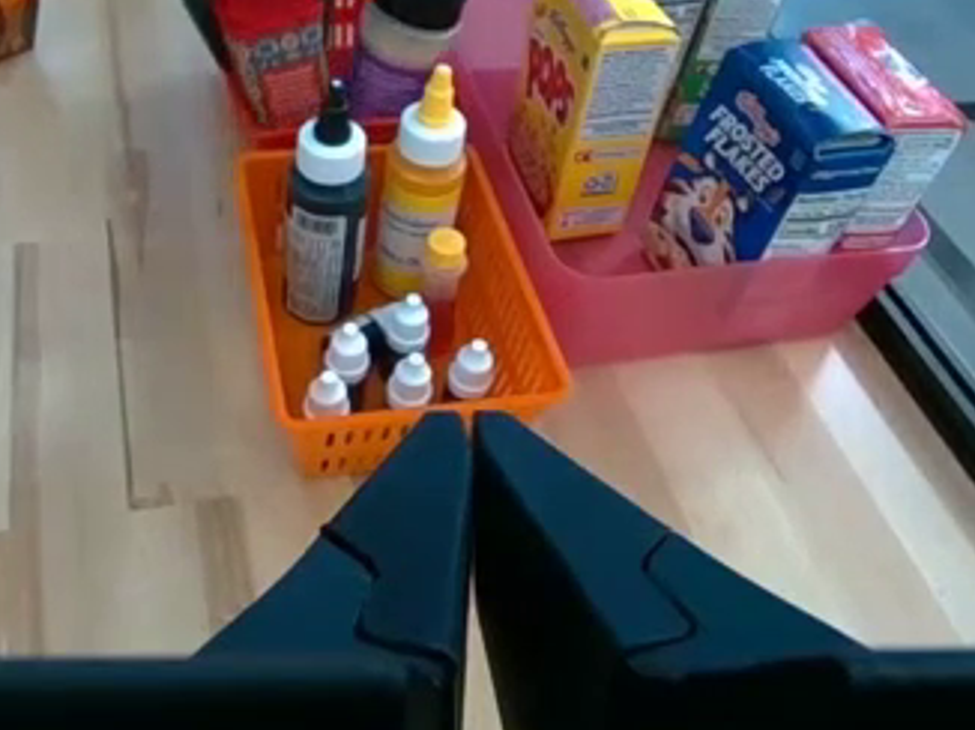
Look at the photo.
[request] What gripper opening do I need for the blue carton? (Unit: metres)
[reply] 0.081 m.
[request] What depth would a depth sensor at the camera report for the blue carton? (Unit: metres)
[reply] 0.394 m.
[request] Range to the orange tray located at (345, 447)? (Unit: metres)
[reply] 0.372 m.
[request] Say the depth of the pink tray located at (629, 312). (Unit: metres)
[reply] 0.422 m.
